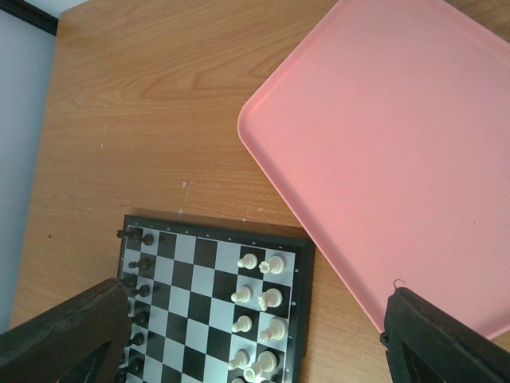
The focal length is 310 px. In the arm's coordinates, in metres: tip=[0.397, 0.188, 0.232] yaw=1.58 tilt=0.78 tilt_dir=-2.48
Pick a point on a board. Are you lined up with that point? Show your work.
Board: pixel (194, 275)
Going straight down, the gripper lands at: (384, 258)
Gap right in the image ≈ -0.210 m
Gap up in the image ≈ -0.028 m
Image right, in the arm's axes = (cos(yaw), sin(yaw)) = (cos(1.58), sin(1.58)) = (-0.009, 1.000)
Image up, in the arm's axes = (-sin(yaw), cos(yaw)) = (-1.000, -0.009)
Move = gap right × image right + gap up × image up = -0.210 × (-0.009, 1.000) + (-0.028) × (-1.000, -0.009) = (0.030, -0.210) m
Target = tip + move = (0.397, 0.188) + (0.030, -0.210) = (0.427, -0.022) m
Distance to move = √(0.030² + (-0.210)²) = 0.212 m
Lined up (within 0.02 m)? 0.212 ≥ 0.02, so no
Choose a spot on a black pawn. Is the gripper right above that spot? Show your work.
Black pawn: pixel (144, 290)
Going straight down, the gripper lands at: (384, 258)
Gap right in the image ≈ -0.289 m
Gap up in the image ≈ -0.052 m
Image right, in the arm's axes = (cos(yaw), sin(yaw)) = (cos(1.58), sin(1.58)) = (-0.009, 1.000)
Image up, in the arm's axes = (-sin(yaw), cos(yaw)) = (-1.000, -0.009)
Move = gap right × image right + gap up × image up = -0.289 × (-0.009, 1.000) + (-0.052) × (-1.000, -0.009) = (0.055, -0.289) m
Target = tip + move = (0.397, 0.188) + (0.055, -0.289) = (0.452, -0.101) m
Distance to move = √(0.055² + (-0.289)²) = 0.294 m
Lined up (within 0.02 m)? 0.294 ≥ 0.02, so no
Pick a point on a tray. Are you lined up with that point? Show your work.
Tray: pixel (378, 129)
Going straight down, the gripper lands at: (384, 258)
Gap right in the image ≈ 0.000 m
Gap up in the image ≈ 0.118 m
Image right, in the arm's axes = (cos(yaw), sin(yaw)) = (cos(1.58), sin(1.58)) = (-0.009, 1.000)
Image up, in the arm's axes = (-sin(yaw), cos(yaw)) = (-1.000, -0.009)
Move = gap right × image right + gap up × image up = 0.000 × (-0.009, 1.000) + 0.118 × (-1.000, -0.009) = (-0.118, -0.001) m
Target = tip + move = (0.397, 0.188) + (-0.118, -0.001) = (0.279, 0.187) m
Distance to move = √((-0.118)² + (-0.001)²) = 0.118 m
Lined up (within 0.02 m)? 0.118 ≥ 0.02, so no
